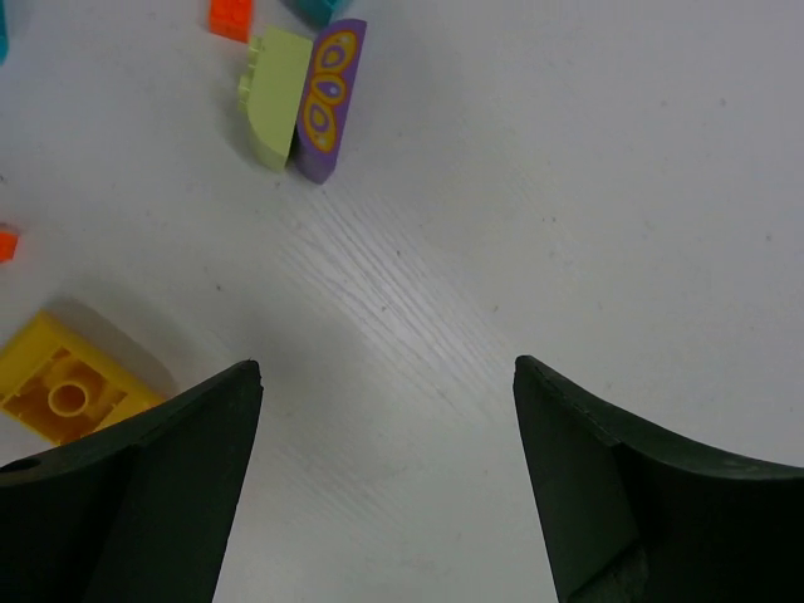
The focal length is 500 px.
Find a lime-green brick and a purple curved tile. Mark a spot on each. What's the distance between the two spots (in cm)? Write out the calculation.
Lime-green brick: at (279, 101), depth ≈ 19.1 cm
Purple curved tile: at (329, 94), depth ≈ 19.7 cm
Difference across the image ≈ 1.9 cm
Depth difference = 19.7 - 19.1 = 0.6 cm
Total distance = √(difference across the image² + depth difference²) = √(1.9² + 0.6²) = 2.0 cm
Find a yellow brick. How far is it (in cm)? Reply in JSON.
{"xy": [69, 390], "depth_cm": 18.5}
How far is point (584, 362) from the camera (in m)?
0.281
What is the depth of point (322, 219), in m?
0.230
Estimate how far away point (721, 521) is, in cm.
5.2
